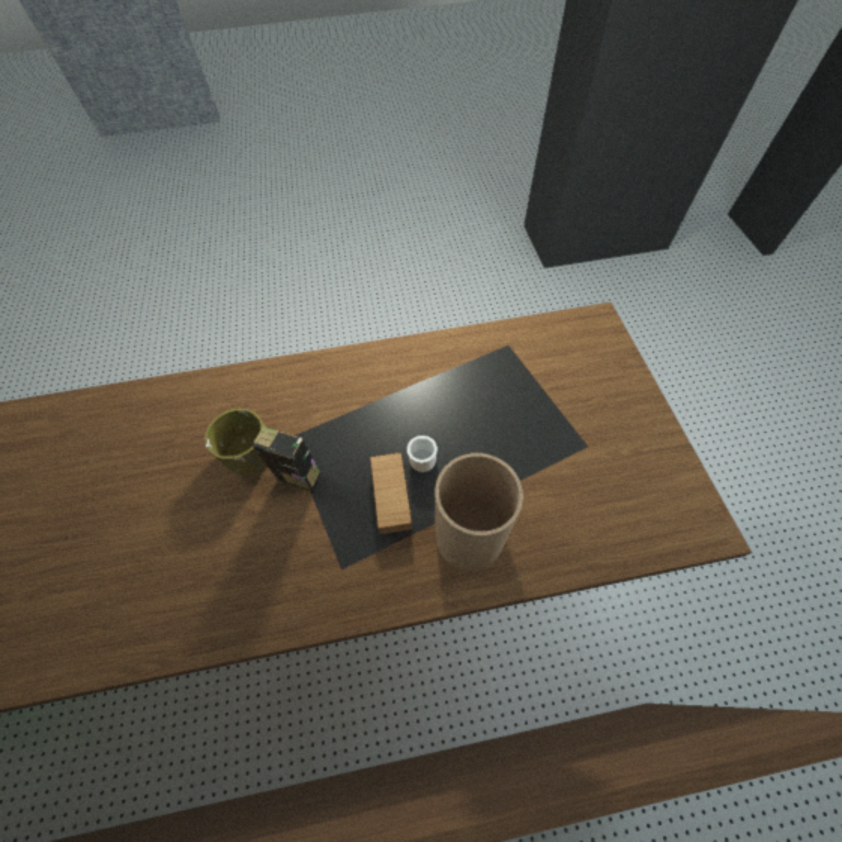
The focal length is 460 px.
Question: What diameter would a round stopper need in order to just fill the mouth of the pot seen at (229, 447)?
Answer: 9.6 centimeters.

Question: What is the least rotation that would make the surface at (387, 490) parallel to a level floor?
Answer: 0°.

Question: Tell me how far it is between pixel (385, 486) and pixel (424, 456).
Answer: 10.4 centimeters.

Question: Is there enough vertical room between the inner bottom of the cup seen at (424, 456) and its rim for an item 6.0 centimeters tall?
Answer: No.

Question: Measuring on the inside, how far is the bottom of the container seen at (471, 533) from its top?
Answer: 19.8 centimeters.

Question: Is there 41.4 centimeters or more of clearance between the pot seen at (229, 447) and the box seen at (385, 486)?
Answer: No.

